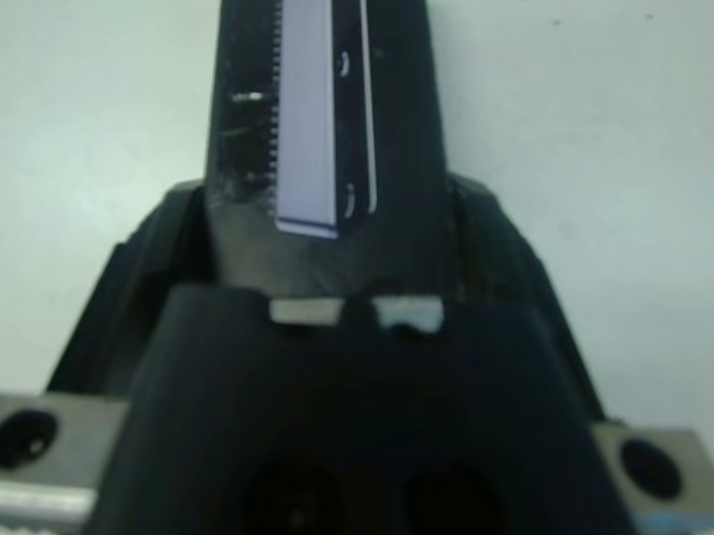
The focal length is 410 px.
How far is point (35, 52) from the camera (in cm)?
14.9
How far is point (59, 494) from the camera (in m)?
0.045
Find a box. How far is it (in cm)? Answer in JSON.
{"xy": [329, 201], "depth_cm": 9.2}
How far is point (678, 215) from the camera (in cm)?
13.8
